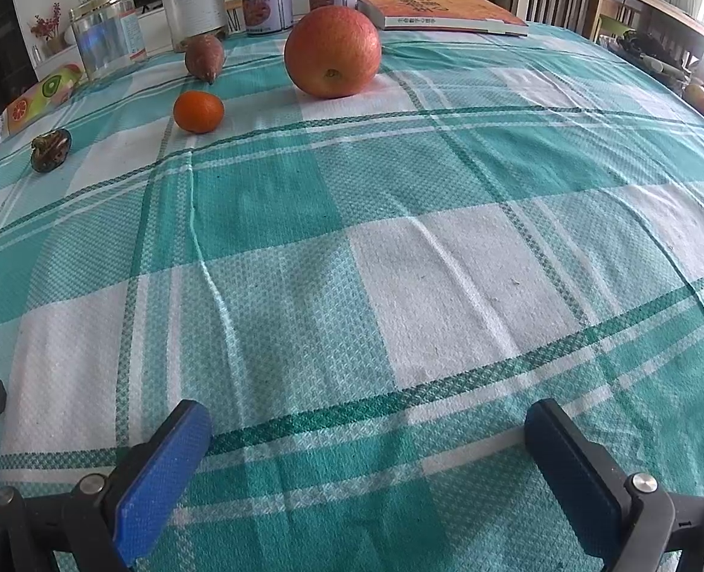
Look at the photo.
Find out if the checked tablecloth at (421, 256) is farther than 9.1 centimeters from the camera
Yes.
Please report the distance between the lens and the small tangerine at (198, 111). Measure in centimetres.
Around 20.6 centimeters.
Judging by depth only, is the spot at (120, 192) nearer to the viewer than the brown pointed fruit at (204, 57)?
Yes.
